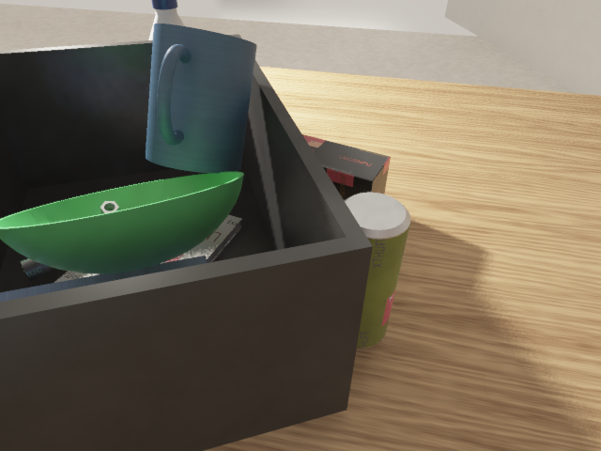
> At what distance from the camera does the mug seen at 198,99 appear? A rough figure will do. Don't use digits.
thirty-four centimetres
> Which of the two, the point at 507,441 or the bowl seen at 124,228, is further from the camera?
the point at 507,441
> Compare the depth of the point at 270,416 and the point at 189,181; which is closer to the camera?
the point at 270,416
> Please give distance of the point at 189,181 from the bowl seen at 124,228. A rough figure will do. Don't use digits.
fifteen centimetres
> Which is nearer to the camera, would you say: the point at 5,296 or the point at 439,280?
the point at 5,296
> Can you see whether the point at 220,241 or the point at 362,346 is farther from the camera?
the point at 220,241
